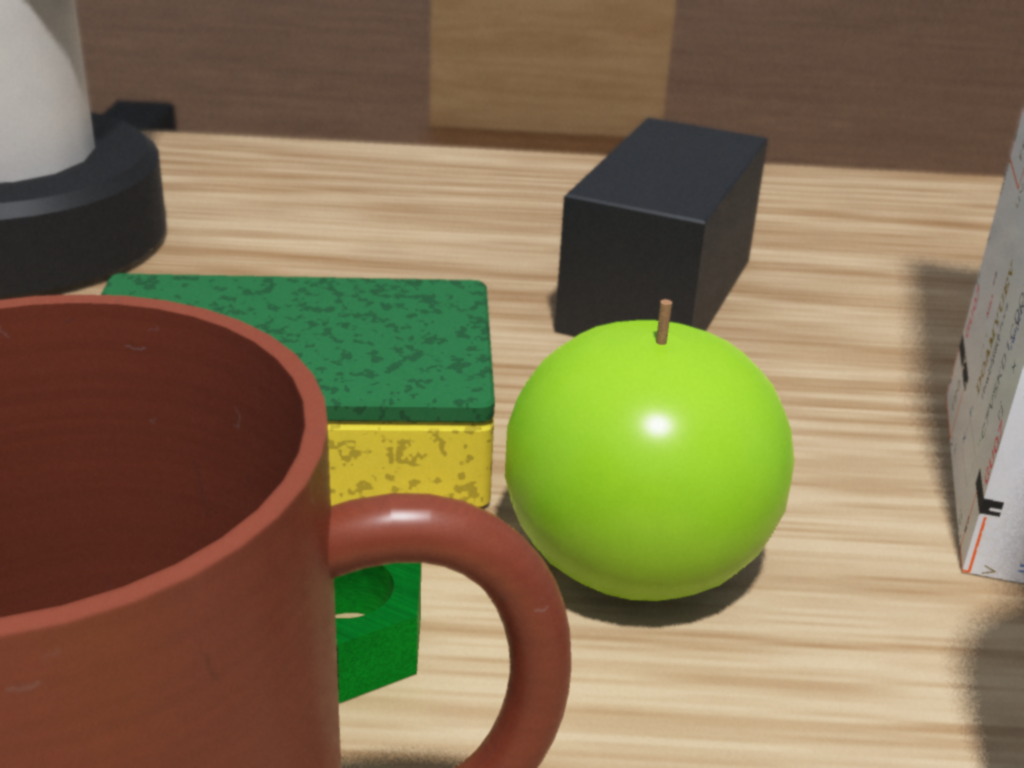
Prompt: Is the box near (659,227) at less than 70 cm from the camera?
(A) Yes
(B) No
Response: A

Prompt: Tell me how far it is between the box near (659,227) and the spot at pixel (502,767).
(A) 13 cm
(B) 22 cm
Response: B

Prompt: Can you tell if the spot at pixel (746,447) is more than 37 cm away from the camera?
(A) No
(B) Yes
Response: A

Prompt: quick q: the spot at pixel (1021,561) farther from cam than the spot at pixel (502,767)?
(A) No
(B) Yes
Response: B

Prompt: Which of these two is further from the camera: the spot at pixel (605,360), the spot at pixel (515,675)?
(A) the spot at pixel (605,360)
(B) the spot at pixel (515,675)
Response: A

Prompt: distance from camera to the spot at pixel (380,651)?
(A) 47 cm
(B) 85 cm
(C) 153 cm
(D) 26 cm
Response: D

